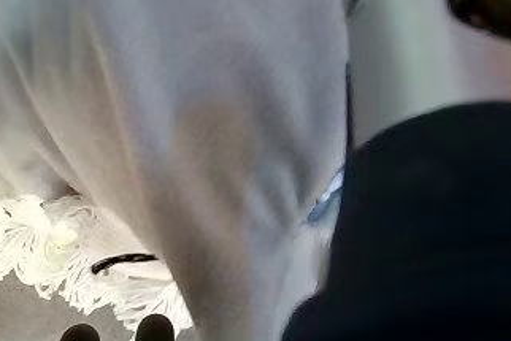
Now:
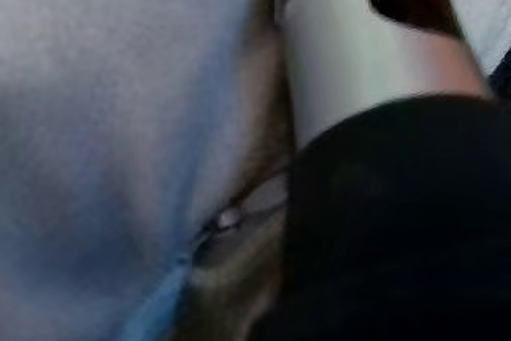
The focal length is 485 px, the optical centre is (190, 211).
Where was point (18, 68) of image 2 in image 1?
[180, 108]
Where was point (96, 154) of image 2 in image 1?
[235, 151]
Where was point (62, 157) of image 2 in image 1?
[216, 155]
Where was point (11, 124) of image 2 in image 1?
[183, 141]
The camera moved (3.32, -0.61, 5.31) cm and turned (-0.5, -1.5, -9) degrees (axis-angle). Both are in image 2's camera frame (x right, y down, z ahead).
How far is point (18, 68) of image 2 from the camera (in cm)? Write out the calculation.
Same point in image 1: (180, 108)
Lens distortion: small
With the camera's turn undone = (180, 108) rotated by (0.5, 1.5, 9) degrees = (209, 104)
Parallax in x = 209 - 18 = 191 px
Pixels from centre = 209 - 190 = 19 px
Depth = (focal length · move right - pixels from centre · move ahead) / parallax = (485 · 3.32 - 19 · 5.31) / 191 = (1610.2 - 100.89) / 191 = 1509.31 / 191 = 7.9 cm
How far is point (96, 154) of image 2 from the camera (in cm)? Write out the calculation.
Same point in image 1: (235, 151)
Lens distortion: small
With the camera's turn undone = (235, 151) rotated by (0.5, 1.5, 9) degrees = (257, 155)
Parallax in x = 257 - 96 = 161 px
Pixels from centre = 257 - 190 = 67 px
Depth = (focal length · move right - pixels from centre · move ahead) / parallax = (485 · 3.32 - 67 · 5.31) / 161 = (1610.2 - 355.77) / 161 = 1254.43 / 161 = 7.8 cm
